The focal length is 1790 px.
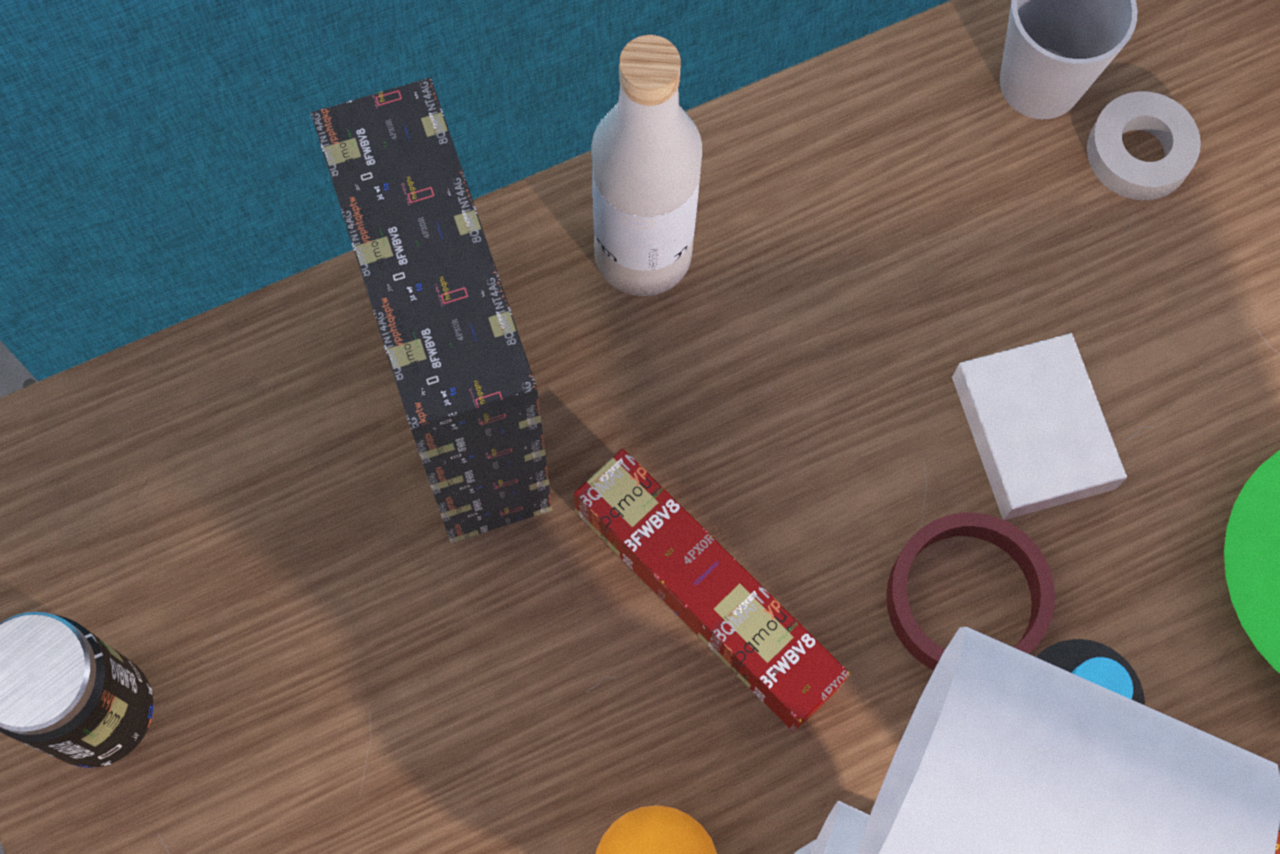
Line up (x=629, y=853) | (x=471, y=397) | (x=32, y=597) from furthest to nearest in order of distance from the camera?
(x=32, y=597), (x=629, y=853), (x=471, y=397)

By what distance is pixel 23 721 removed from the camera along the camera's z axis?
0.883 m

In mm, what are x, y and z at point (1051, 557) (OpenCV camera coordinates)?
(240, 76, 1046)

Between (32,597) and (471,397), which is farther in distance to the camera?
(32,597)

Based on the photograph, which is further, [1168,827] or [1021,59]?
[1021,59]

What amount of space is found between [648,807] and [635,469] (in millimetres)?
188

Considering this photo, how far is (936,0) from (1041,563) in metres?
1.133

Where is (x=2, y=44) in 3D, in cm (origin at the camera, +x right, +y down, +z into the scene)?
(-47.7, -28.6, 134.3)

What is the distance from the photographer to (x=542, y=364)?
1.079 metres

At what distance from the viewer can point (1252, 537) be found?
1.038m

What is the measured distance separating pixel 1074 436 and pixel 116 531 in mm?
559

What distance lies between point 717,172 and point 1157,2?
12.28 inches

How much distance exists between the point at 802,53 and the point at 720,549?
1091 millimetres

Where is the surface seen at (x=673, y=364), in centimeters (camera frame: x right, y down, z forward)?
(2.0, -3.8, 108.0)

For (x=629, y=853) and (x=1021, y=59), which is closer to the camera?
(x=629, y=853)

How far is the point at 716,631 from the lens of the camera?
987 mm

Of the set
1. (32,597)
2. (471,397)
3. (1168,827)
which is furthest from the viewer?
(32,597)

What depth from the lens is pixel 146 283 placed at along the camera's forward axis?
1778mm

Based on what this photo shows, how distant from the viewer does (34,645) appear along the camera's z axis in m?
0.895

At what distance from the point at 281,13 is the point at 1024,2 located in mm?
652

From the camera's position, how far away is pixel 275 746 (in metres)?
1.006

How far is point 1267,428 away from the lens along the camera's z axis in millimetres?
1072

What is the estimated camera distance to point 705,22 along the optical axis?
5.930 feet
